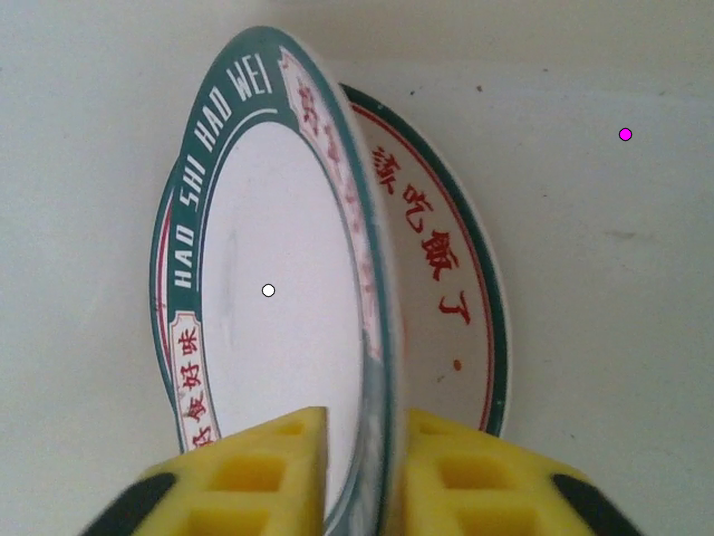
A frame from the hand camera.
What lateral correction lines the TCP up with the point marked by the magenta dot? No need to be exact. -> right by 63 millimetres
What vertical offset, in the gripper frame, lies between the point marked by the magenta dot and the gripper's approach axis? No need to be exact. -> up by 55 millimetres
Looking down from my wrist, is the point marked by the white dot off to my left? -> yes
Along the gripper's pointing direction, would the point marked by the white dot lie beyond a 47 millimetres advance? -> yes
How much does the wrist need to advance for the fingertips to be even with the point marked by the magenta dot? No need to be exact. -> 39 millimetres
